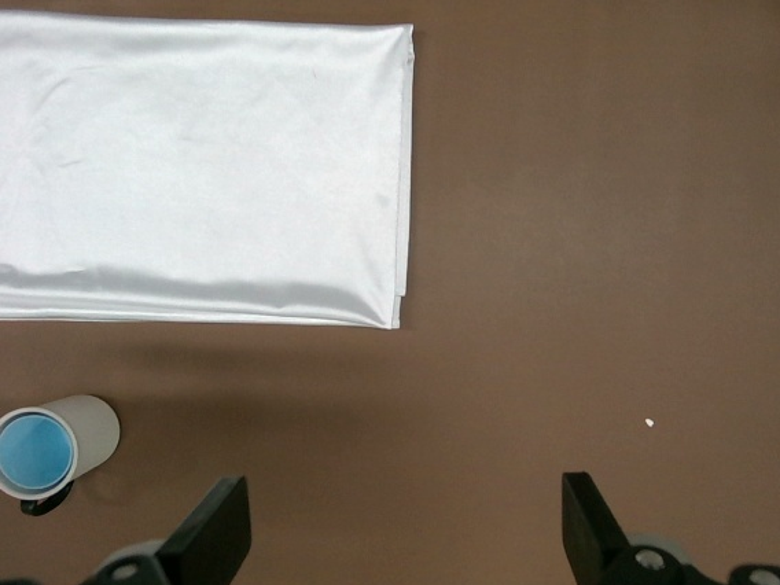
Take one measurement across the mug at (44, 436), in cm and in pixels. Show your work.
True span: about 8.9 cm
Edges: (18, 410), (80, 474)
Span in the image = sqrt((80 - 18)^2 + (474 - 410)^2) = 89 px
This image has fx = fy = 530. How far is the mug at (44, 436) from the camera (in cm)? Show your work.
Distance = focal length * true span / span in the image = 530 * 8.9 / 89 = 53.0 cm
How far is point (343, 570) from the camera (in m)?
0.62
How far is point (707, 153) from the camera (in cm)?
62.2
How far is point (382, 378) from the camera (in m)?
0.62
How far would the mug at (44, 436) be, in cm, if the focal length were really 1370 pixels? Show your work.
Distance = focal length * true span / span in the image = 1370 * 8.9 / 89 = 137.0 cm
